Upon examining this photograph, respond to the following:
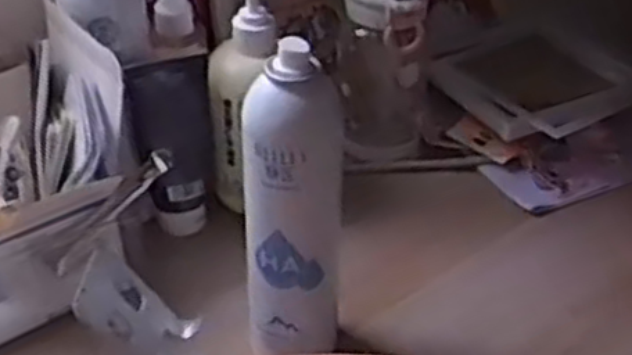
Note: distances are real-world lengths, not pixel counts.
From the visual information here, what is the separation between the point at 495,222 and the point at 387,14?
0.185 meters

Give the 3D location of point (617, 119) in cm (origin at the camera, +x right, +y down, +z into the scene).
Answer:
(27.1, -5.2, 84.0)

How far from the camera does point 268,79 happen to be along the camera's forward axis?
53.0 cm

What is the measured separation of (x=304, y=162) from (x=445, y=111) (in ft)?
1.110

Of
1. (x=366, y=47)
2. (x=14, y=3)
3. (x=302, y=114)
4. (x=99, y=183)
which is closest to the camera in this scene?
(x=302, y=114)

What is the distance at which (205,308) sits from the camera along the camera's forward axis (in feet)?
2.224

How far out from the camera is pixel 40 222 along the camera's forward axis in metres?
0.631

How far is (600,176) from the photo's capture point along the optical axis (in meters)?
0.777

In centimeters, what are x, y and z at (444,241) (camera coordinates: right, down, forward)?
(10.0, 5.0, 74.1)

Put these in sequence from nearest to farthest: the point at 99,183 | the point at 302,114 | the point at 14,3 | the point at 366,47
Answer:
1. the point at 302,114
2. the point at 99,183
3. the point at 14,3
4. the point at 366,47

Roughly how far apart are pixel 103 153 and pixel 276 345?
169 millimetres

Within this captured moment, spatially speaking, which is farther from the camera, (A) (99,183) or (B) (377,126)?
(B) (377,126)

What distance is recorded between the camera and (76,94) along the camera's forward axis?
64.8 cm

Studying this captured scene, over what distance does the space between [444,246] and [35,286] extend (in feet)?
0.979

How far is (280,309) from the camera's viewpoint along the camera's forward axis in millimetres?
605

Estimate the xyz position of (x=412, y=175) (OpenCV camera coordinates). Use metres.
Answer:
(0.080, -0.002, 0.790)

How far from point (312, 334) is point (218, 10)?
0.973ft

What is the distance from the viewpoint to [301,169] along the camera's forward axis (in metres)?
0.539

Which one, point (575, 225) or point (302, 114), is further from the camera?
point (575, 225)

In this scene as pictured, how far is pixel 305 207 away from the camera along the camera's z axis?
0.555 metres

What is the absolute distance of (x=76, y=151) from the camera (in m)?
0.644

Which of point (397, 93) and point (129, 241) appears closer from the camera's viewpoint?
point (129, 241)

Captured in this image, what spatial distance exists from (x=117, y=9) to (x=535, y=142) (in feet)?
1.156
